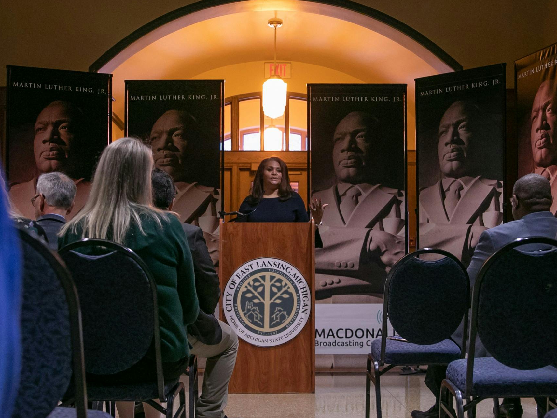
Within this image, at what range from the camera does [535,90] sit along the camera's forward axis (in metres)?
4.40

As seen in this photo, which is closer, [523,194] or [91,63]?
[523,194]

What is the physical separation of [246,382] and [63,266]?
8.76ft

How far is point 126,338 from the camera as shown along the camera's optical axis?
5.25ft

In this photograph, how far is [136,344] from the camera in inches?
63.2

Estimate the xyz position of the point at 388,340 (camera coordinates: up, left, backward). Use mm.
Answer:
(-620, -518, -2629)

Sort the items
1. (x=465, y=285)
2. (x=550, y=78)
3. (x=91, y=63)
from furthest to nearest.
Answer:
(x=91, y=63), (x=550, y=78), (x=465, y=285)

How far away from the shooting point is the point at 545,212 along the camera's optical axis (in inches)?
102

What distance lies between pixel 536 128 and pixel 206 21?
12.3 ft

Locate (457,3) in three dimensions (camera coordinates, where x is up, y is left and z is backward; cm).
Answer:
(199, -174, -544)

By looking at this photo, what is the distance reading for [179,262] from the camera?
186 cm

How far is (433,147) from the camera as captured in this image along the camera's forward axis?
462cm

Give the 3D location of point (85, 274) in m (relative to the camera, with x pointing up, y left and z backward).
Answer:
(-0.19, 0.55, -1.57)

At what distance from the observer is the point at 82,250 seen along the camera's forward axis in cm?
171

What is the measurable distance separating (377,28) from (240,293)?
134 inches

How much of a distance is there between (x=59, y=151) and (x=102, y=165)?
291cm

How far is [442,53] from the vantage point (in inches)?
214

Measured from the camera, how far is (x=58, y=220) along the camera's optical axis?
110 inches

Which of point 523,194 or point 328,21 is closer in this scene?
point 523,194

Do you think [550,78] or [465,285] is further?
[550,78]

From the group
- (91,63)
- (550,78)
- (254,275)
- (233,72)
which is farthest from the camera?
(233,72)

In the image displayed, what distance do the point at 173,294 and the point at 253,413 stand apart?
5.16 ft

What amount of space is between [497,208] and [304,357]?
2017mm
